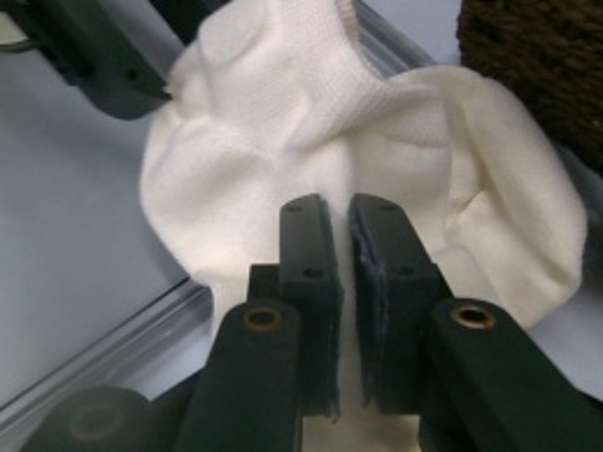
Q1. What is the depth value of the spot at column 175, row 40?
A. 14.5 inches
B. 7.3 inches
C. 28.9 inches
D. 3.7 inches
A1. B

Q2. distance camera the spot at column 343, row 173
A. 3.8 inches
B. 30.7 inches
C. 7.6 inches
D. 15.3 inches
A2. A

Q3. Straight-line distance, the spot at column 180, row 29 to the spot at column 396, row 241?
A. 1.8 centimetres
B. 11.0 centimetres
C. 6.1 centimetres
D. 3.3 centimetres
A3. B

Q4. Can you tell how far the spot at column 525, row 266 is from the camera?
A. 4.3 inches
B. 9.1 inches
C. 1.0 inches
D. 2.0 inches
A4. A

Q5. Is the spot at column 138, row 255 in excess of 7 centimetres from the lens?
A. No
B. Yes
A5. B

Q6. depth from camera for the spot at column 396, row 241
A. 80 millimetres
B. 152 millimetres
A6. A

